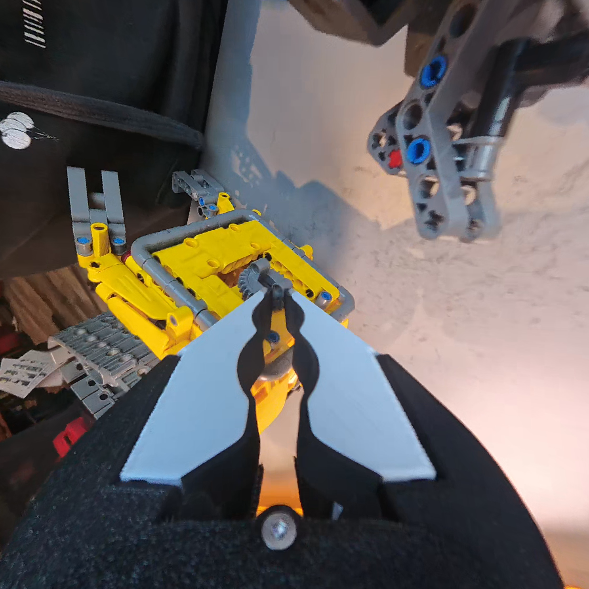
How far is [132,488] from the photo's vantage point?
56mm

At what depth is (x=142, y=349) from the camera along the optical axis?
0.16 m

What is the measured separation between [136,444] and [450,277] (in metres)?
0.18

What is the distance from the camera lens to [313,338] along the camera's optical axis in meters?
0.10

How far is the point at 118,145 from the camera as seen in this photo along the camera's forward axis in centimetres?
20.1

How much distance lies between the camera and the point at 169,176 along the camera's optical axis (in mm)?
242

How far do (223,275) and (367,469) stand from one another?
0.13 m

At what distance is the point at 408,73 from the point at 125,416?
0.12 metres

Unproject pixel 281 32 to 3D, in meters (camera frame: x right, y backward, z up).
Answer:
(-0.008, -0.198, 0.147)

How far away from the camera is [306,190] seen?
223 mm

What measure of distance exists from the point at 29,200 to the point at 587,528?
1.258 feet

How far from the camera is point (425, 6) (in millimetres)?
69

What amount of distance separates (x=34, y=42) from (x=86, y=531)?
21.3 centimetres

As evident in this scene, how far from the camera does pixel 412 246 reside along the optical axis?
0.640ft

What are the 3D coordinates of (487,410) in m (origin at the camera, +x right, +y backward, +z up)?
(0.122, -0.202, -0.076)

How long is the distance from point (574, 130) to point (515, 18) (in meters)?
0.11

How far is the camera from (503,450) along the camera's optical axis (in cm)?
20.4

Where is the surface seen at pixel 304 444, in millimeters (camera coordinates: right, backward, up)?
(2, -72, -36)
